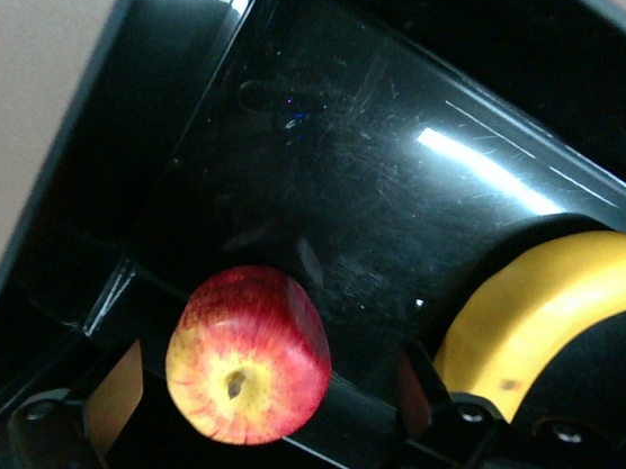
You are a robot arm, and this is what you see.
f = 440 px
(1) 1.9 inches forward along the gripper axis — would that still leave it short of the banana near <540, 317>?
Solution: Nope
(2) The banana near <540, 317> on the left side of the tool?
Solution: Nope
